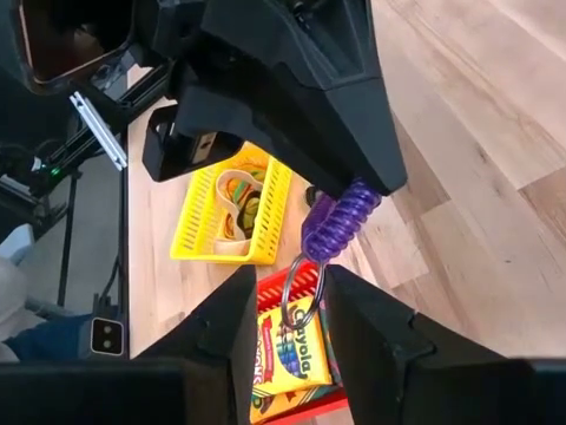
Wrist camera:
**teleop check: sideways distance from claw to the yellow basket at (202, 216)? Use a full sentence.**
The left-right offset of the yellow basket at (202, 216) with respect to the end effector is 0.082m left.

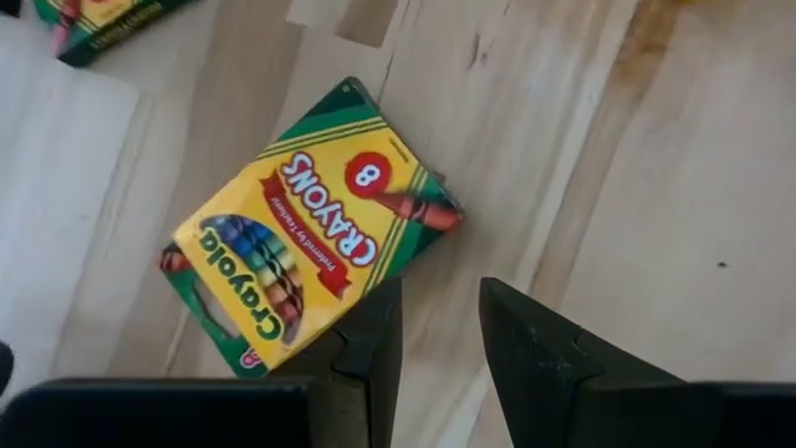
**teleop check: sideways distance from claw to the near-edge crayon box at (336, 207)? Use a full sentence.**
The left-right offset of the near-edge crayon box at (336, 207) with respect to the end effector is 0.035m left.

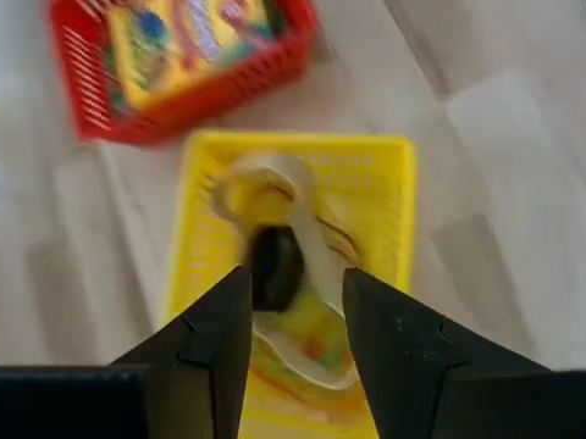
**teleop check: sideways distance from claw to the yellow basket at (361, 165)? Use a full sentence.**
The left-right offset of the yellow basket at (361, 165) with respect to the end effector is 0.042m right.

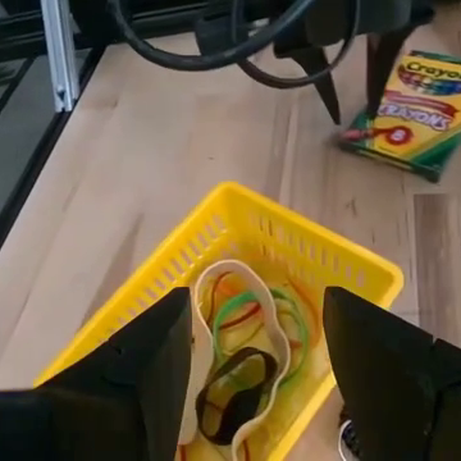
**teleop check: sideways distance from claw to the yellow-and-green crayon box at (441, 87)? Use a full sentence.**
The left-right offset of the yellow-and-green crayon box at (441, 87) with respect to the end effector is 0.144m right.

